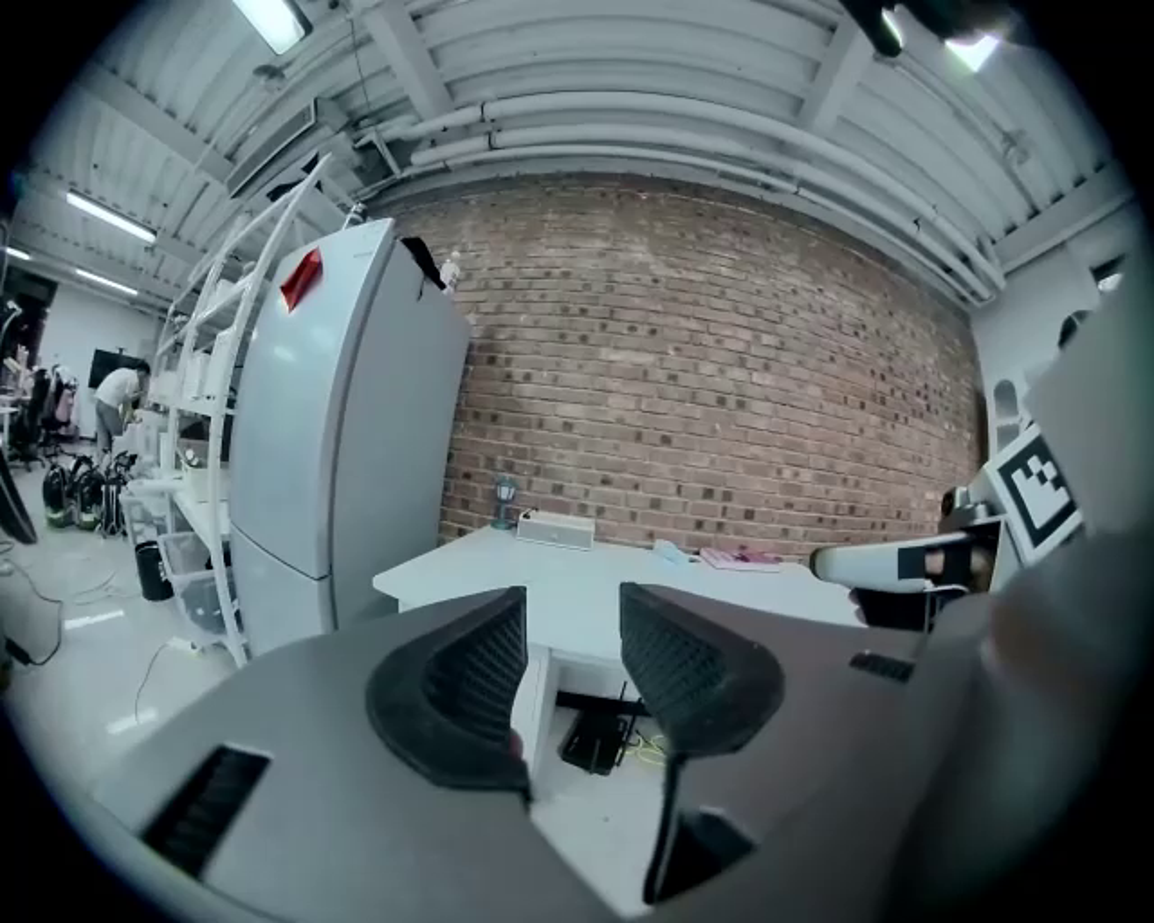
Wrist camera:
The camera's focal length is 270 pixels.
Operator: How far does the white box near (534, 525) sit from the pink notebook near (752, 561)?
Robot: 74.0 cm
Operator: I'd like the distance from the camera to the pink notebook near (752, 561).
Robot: 78.0 cm
